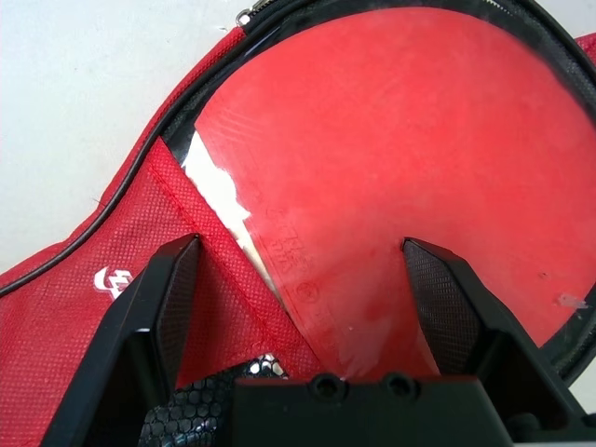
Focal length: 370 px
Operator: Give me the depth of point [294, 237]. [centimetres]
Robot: 14.2
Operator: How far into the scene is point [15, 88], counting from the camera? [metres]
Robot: 0.152
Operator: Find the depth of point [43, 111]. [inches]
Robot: 5.9
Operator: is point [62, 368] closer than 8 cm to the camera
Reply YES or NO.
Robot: NO
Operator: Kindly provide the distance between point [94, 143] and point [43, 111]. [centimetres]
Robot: 2.6
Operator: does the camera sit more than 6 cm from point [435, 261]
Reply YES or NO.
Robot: YES
